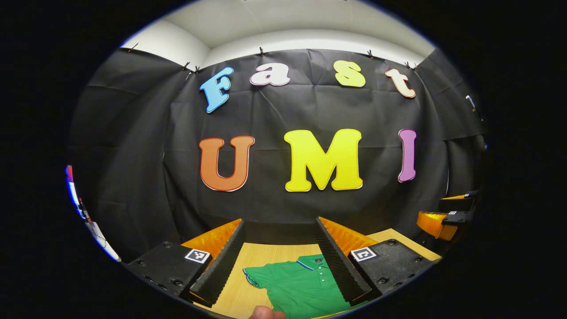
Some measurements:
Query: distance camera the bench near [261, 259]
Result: Looks like 487mm.
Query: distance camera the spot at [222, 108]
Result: Looks like 717mm.
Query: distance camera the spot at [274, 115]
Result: Looks like 664mm.
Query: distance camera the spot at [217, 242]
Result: Looks like 92mm.
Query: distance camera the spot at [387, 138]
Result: Looks like 543mm.
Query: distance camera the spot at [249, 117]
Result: Looks like 688mm.
